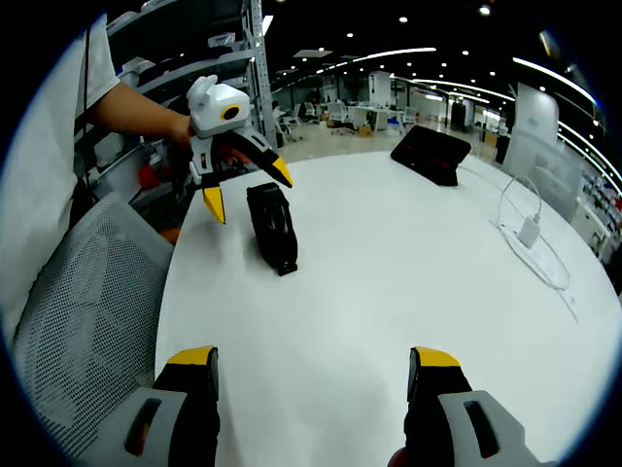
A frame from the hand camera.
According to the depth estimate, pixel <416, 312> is 189 mm from the camera.
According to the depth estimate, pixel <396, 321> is 185 mm from the camera.
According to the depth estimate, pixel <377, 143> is 2818 mm from the camera.
